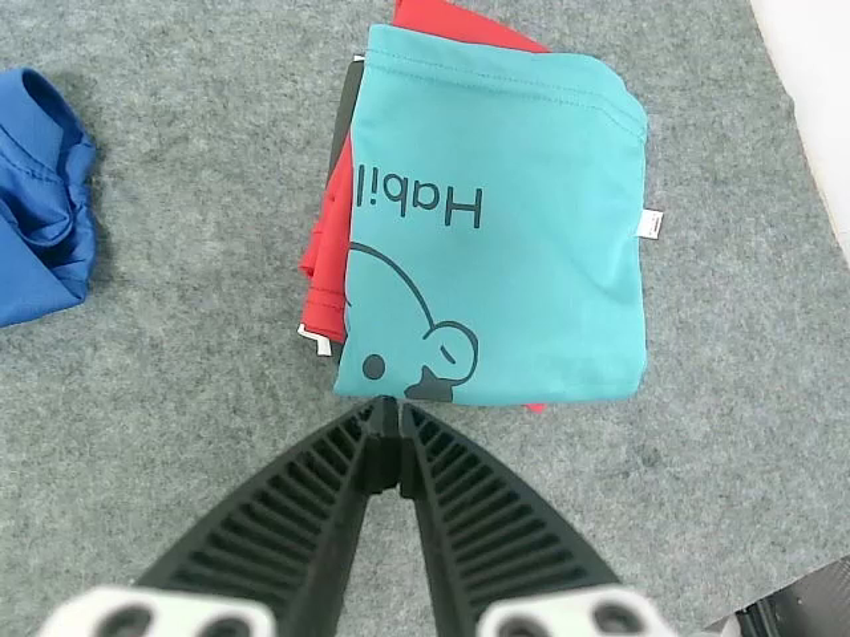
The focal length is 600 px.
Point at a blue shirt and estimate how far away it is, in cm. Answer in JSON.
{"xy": [40, 226], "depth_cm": 26.7}
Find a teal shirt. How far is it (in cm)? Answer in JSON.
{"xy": [506, 252], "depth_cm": 27.8}
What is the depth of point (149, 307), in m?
0.297
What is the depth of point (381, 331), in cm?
26.1
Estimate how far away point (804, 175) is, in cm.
42.1
